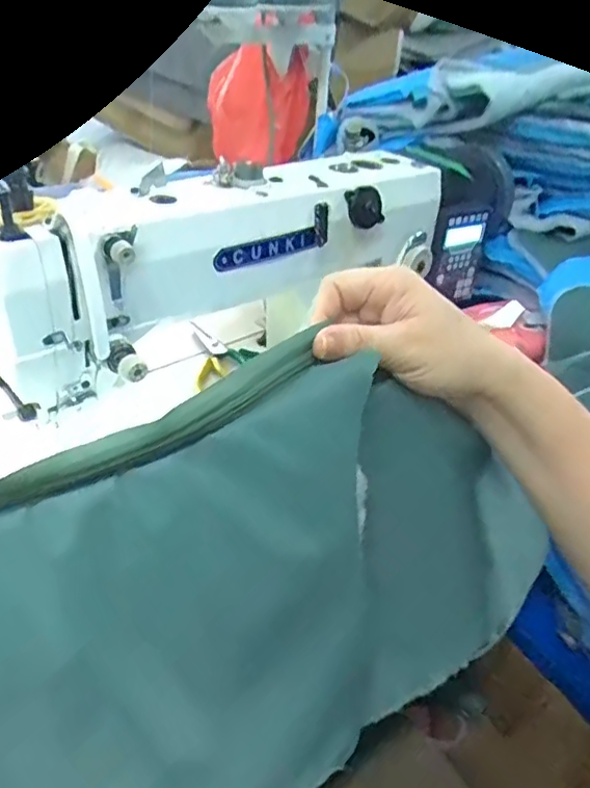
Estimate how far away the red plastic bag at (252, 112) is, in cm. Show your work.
Edges: (261, 44), (261, 166)
Actual size: about 19.2 cm
Size in pixels = 166 - 44 = 122 px
Focal length: about 620 px
Distance = focal length * actual size / size in pixels = 620 * 19.2 / 122 = 97.6 cm
